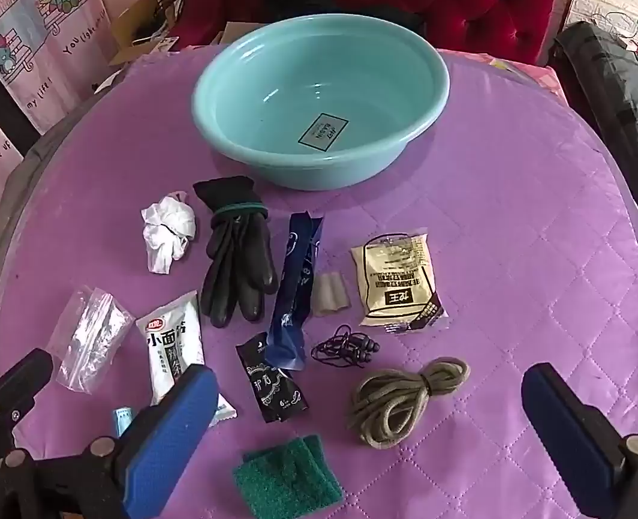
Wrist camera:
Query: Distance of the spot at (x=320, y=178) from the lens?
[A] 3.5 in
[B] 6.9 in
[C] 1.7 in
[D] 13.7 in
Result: D
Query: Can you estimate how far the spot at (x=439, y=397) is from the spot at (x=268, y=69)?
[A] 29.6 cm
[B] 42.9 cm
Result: B
